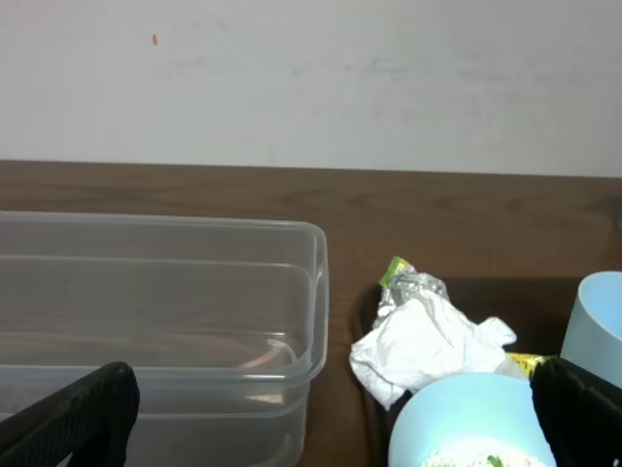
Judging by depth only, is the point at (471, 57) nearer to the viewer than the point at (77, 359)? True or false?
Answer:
false
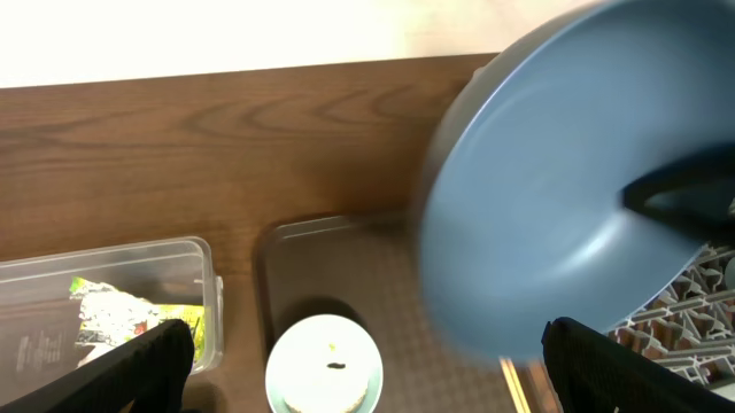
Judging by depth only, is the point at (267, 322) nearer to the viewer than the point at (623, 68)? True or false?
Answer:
false
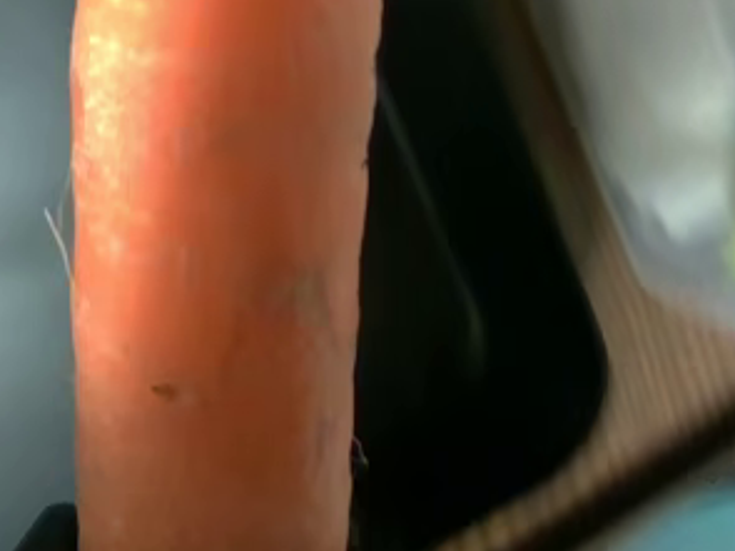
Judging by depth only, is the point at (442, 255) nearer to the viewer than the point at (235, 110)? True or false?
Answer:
false
